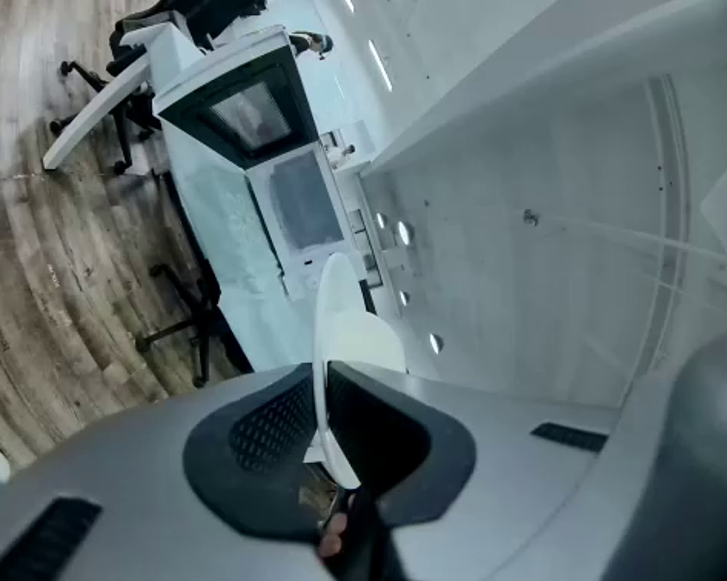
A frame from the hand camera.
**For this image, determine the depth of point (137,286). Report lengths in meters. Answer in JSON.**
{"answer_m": 0.757}

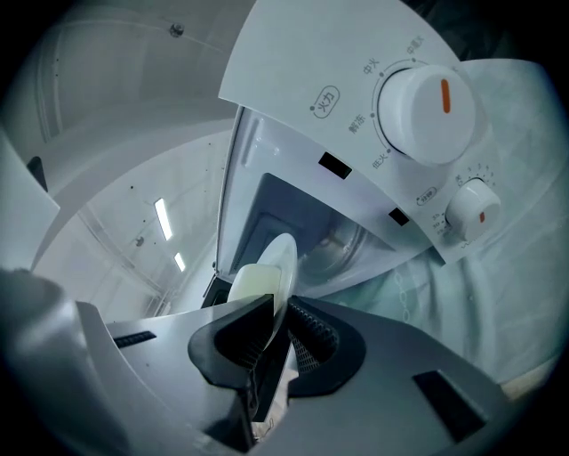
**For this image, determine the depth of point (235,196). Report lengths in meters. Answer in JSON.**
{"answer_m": 0.130}

